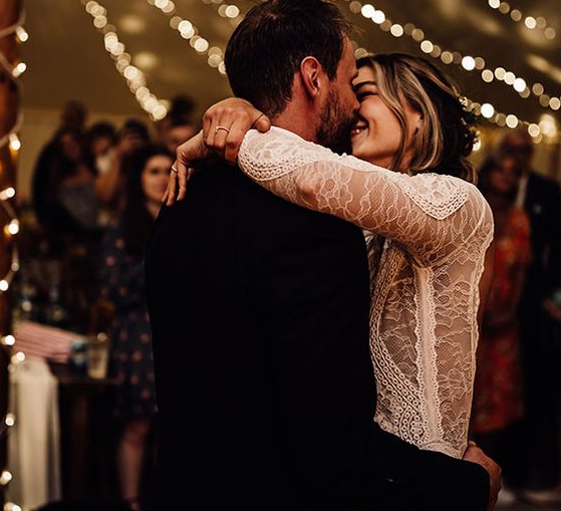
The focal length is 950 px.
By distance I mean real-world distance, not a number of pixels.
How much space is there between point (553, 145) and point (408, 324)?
6744 millimetres

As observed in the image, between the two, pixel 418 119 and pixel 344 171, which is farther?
pixel 418 119

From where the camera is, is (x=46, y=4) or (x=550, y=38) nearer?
(x=550, y=38)

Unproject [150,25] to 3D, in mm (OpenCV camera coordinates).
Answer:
(-1001, -1764, 7243)

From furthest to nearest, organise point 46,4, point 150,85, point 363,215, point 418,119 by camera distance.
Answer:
point 150,85, point 46,4, point 418,119, point 363,215

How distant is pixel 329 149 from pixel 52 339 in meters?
2.50

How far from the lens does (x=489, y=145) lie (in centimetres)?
755

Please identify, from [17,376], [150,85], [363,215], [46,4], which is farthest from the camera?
[150,85]

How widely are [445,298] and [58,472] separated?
2311 millimetres

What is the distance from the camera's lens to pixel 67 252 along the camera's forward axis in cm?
506

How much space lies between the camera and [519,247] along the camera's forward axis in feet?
14.2

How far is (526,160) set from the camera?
4.72m

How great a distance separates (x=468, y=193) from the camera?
148cm

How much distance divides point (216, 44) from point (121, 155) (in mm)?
2747

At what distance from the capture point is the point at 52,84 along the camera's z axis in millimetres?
8557

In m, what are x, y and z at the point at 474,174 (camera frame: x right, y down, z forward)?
(0.34, -0.14, 1.70)

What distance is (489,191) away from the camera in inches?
176

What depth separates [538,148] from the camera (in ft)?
26.4

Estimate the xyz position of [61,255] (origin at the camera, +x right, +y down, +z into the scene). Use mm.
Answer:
(-1240, 0, 5335)

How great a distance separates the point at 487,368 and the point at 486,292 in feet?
9.54

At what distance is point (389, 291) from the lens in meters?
1.56

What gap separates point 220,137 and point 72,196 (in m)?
3.92

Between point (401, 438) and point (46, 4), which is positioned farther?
point (46, 4)
